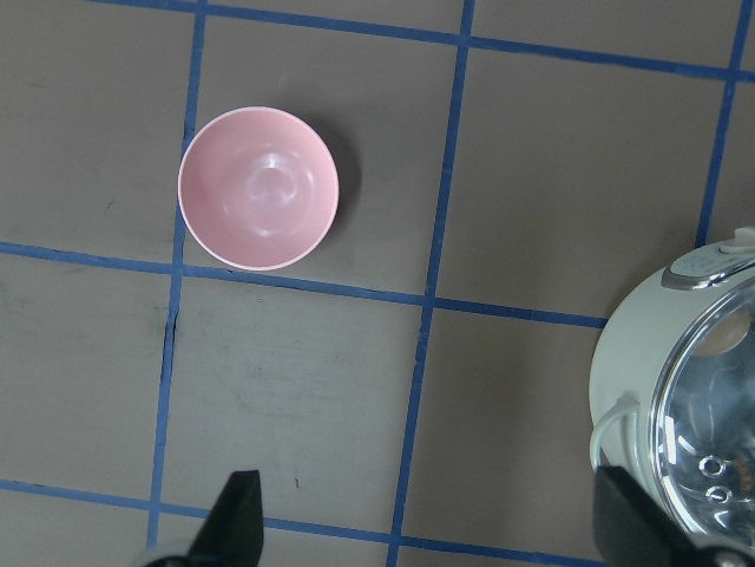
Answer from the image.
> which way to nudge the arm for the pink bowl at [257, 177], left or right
left
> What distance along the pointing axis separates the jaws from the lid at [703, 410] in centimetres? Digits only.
30.5
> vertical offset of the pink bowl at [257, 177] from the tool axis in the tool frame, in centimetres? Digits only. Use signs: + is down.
-12.0
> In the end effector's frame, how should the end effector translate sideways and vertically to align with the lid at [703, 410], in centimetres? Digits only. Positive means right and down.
(26.8, 8.4)
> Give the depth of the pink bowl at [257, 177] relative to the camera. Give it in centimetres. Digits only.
50.3
